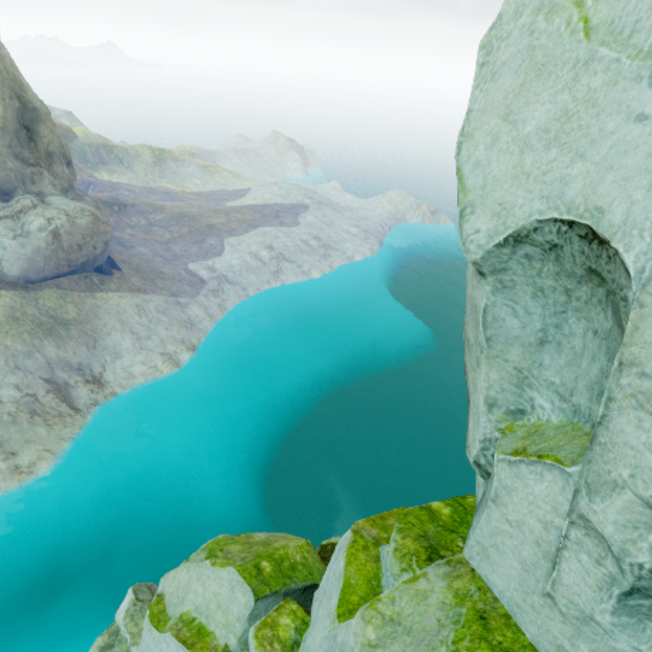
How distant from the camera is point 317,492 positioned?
111 feet

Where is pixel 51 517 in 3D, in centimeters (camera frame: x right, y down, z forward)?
(-1364, 952, 2080)

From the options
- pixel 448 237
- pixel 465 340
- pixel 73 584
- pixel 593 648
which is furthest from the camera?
pixel 448 237

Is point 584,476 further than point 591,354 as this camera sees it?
No

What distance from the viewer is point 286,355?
119 feet

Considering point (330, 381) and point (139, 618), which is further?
point (330, 381)

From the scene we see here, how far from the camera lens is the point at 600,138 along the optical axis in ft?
8.86

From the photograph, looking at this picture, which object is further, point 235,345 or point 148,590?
point 235,345

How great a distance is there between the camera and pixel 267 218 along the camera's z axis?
52.8m

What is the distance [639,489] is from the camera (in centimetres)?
232

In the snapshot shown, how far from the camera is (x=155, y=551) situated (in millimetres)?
22348

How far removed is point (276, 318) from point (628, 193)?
3919cm

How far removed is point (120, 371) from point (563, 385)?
29.4m

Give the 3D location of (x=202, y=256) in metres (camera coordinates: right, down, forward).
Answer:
(-11.88, -6.52, 42.41)

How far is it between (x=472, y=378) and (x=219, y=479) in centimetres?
2343

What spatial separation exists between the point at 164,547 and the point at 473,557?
22995 millimetres

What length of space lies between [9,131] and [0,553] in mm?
25866

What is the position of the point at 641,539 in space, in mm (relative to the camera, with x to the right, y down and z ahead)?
(1574, 1083, 2416)

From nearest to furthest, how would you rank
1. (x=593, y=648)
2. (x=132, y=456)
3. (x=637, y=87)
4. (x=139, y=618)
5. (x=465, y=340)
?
(x=637, y=87) → (x=593, y=648) → (x=465, y=340) → (x=139, y=618) → (x=132, y=456)

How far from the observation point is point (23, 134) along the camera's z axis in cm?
3056

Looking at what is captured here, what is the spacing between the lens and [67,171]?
1332 inches

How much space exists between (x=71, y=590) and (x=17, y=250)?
1955 cm

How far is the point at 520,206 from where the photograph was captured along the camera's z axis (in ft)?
10.3
